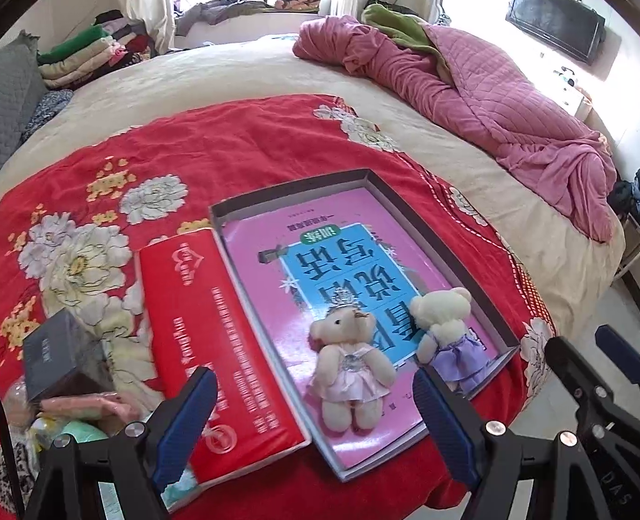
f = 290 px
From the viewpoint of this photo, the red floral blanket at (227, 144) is 0.450m away.
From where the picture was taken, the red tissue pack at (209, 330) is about 0.164m away.
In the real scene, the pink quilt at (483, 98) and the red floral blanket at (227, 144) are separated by 0.672m, point to point.
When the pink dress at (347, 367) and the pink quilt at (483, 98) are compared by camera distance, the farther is the pink quilt.
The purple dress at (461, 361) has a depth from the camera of 0.215m.
